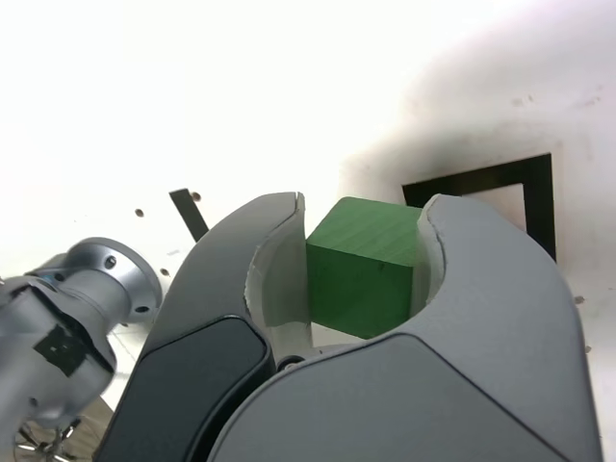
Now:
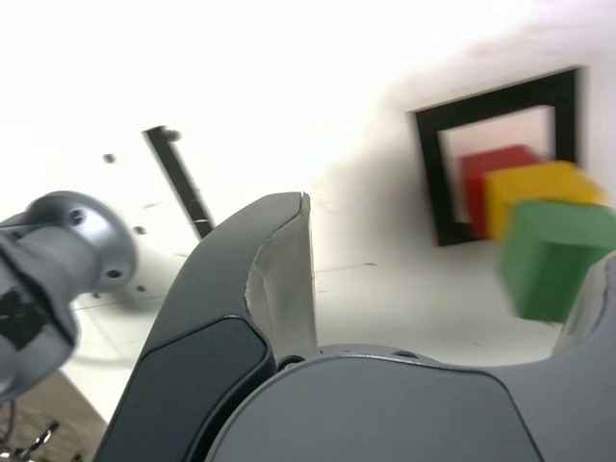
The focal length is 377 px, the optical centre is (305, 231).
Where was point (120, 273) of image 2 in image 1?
[147, 309]
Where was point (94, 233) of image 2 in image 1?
[124, 274]
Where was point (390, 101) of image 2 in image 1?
[383, 176]
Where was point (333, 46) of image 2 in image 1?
[332, 130]
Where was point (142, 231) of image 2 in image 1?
[166, 273]
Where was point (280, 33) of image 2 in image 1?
[287, 118]
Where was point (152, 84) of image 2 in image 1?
[176, 154]
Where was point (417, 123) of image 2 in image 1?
[403, 195]
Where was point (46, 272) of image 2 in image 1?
[85, 314]
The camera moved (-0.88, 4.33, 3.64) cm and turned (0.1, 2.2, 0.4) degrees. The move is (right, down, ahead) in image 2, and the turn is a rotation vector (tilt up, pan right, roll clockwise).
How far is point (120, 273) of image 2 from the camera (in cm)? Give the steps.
Match in image 1: (147, 309)
Lens distortion: small
Without the rotation = (147, 309) rotated by (-0.1, -2.2, -0.4) degrees = (130, 312)
Disparity in y = 312 - 273 = 39 px
Pixels from centre = 312 - 231 = 81 px
Depth = (focal length * move down - pixels from centre * move ahead) / disparity = (377 * 4.33 - 81 * 3.64) / 39 = (1632.41 - 294.84) / 39 = 1337.57 / 39 = 34.3 cm
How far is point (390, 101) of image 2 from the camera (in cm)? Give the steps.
Match in image 1: (383, 176)
Lens distortion: small
Without the rotation = (383, 176) rotated by (-0.1, -2.2, -0.4) degrees = (368, 177)
Disparity in y = 177 - 101 = 76 px
Pixels from centre = 177 - 231 = -54 px
Depth = (focal length * move down - pixels from centre * move ahead) / disparity = (377 * 4.33 - (-54) * 3.64) / 76 = (1632.41 - (-196.56)) / 76 = 1828.97 / 76 = 24.1 cm
